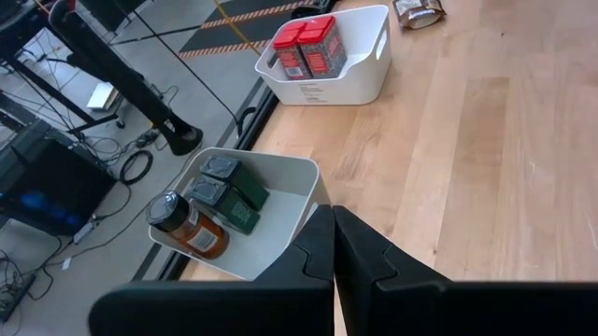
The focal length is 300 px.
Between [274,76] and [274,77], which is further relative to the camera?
[274,76]

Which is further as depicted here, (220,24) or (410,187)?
(220,24)

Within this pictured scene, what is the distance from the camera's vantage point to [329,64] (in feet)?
1.620

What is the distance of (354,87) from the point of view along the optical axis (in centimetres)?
43.3

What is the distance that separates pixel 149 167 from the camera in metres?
2.164

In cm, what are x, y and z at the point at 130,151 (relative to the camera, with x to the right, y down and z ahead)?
(-135.7, -15.4, 238.4)

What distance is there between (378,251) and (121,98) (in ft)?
10.559

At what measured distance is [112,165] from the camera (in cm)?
237.0

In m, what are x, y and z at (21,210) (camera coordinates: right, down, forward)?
(-1.671, 0.236, 1.789)

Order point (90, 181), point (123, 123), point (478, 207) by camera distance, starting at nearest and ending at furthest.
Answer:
point (478, 207), point (90, 181), point (123, 123)

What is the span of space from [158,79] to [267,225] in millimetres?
3095

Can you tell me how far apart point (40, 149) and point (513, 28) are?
94.01 inches

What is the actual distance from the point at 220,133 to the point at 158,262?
2.951 ft

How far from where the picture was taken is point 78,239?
6.582ft

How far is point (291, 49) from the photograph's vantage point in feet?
1.612

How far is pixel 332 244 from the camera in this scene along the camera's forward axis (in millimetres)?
75

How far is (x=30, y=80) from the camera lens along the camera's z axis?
2326mm
